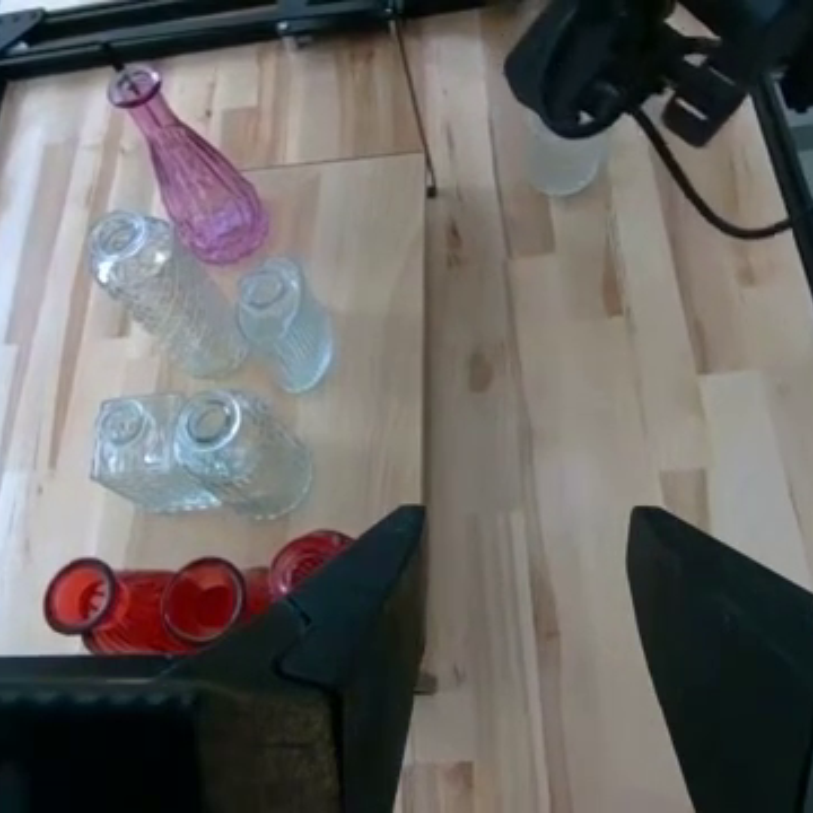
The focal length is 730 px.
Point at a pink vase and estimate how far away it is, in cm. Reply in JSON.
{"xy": [208, 195], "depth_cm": 52.2}
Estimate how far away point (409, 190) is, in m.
0.571
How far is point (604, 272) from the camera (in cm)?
57.2
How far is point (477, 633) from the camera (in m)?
0.470
